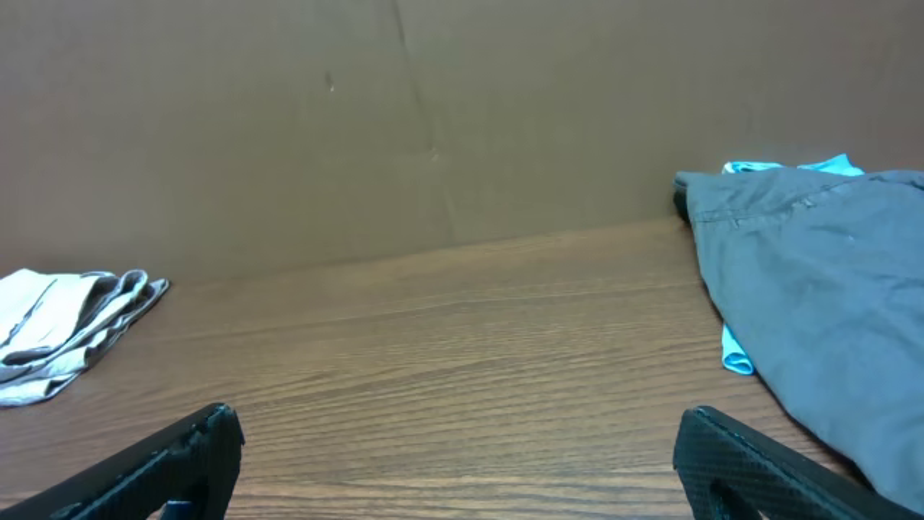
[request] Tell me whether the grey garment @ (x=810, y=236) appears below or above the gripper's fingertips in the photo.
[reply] above
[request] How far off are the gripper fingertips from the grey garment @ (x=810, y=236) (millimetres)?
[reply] 434 mm
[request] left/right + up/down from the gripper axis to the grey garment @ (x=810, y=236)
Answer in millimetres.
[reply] 302 mm to the right and 77 mm down
